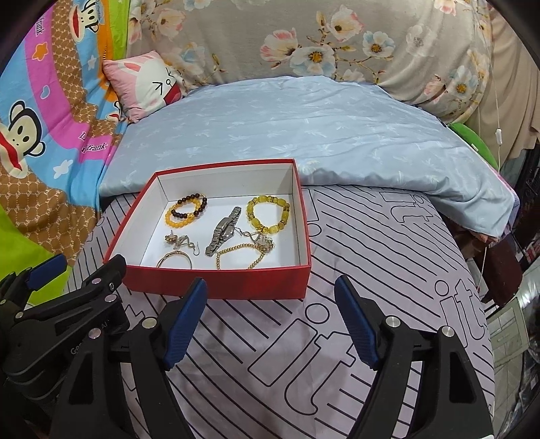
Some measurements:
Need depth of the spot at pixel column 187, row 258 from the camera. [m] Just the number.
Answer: 0.260
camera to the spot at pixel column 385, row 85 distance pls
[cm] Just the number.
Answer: 75.7
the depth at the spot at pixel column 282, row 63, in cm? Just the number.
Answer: 77.9
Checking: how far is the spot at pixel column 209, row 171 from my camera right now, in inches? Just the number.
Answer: 12.0
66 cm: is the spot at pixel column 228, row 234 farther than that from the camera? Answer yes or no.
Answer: no
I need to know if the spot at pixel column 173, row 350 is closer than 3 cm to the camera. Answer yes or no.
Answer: no
